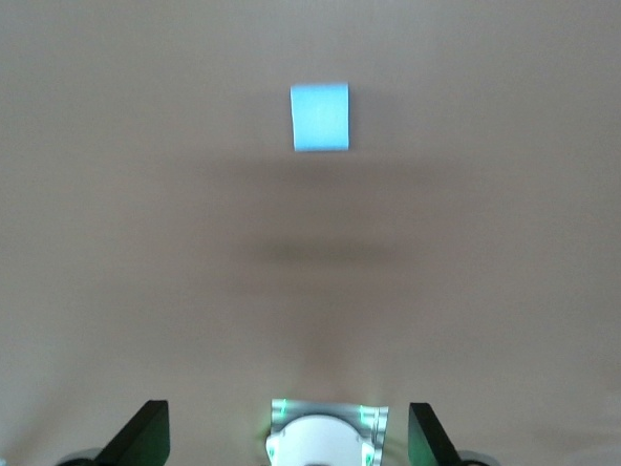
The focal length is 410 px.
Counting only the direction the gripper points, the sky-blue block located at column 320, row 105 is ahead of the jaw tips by 30.9 centimetres.
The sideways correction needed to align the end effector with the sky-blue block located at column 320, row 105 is 1.5 centimetres right.
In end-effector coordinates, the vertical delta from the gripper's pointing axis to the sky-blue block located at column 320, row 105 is 20.5 centimetres up.
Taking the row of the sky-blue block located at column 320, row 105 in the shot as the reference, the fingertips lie below it.
